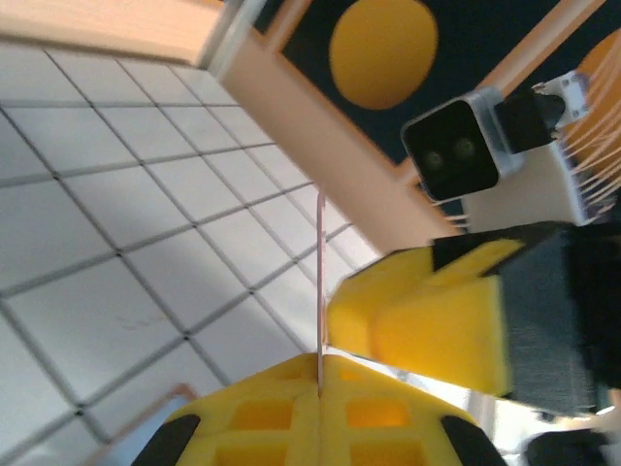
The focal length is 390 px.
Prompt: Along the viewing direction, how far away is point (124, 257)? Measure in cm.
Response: Approx. 35 cm.

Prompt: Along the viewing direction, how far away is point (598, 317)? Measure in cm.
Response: Approx. 13 cm.

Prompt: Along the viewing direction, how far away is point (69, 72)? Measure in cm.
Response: Approx. 48 cm.

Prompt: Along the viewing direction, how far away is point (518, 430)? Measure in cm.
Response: Approx. 57 cm.

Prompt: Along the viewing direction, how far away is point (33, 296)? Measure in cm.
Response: Approx. 28 cm.

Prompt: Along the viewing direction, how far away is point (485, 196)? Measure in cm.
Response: Approx. 18 cm.

